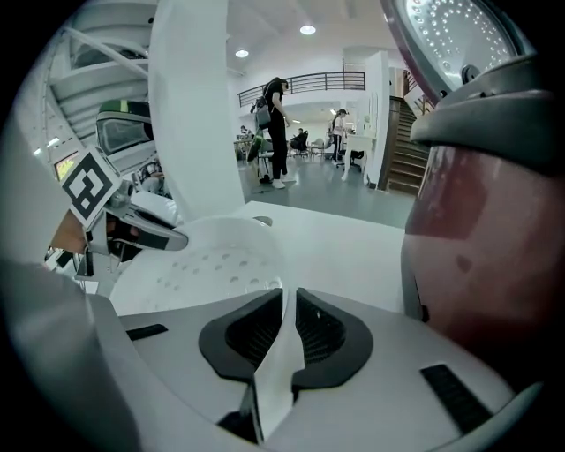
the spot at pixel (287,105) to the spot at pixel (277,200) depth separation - 256cm
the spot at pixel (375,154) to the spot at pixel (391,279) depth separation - 144cm
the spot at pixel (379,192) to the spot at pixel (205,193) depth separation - 126cm
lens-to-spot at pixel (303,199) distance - 166cm
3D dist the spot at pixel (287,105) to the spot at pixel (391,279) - 633cm
